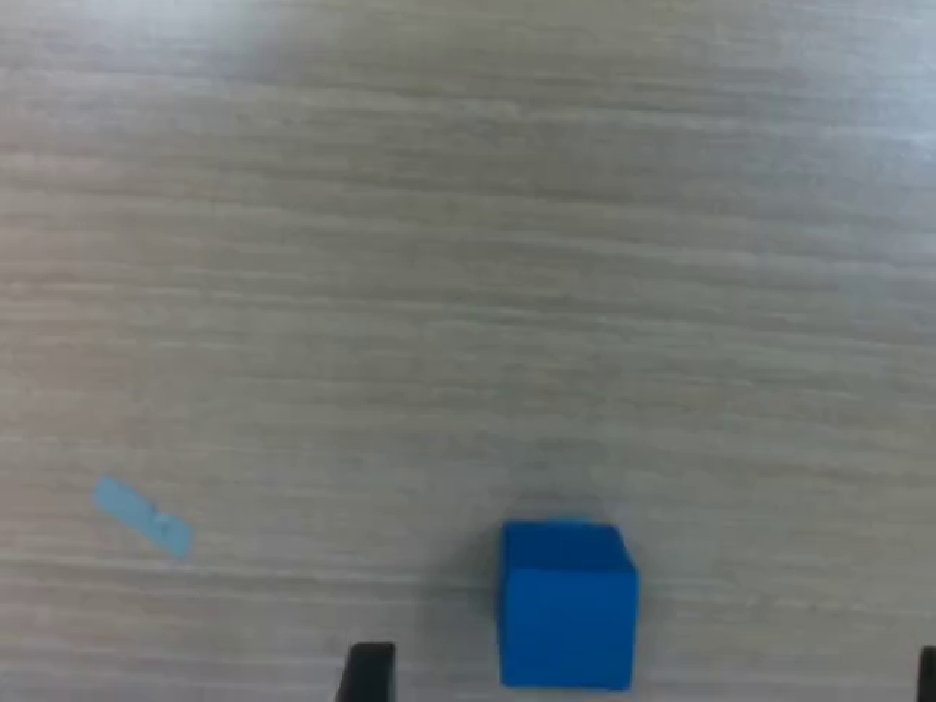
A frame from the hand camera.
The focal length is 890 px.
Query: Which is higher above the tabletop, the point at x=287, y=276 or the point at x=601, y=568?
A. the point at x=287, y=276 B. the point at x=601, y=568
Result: B.
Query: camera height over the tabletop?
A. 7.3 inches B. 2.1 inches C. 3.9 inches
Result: A.
